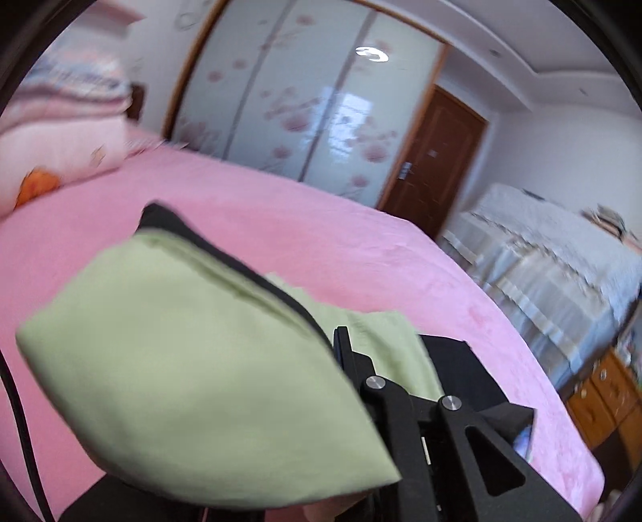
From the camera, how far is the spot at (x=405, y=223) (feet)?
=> 4.4
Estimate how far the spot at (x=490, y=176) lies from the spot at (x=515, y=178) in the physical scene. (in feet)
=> 1.3
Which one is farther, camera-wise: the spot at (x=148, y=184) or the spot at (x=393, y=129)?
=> spot at (x=393, y=129)
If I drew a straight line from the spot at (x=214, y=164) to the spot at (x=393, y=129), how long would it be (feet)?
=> 4.9
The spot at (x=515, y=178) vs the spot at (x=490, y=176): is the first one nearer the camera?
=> yes
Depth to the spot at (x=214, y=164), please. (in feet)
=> 3.5
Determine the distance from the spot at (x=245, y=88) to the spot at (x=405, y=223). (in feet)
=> 5.5
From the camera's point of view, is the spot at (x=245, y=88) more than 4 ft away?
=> yes
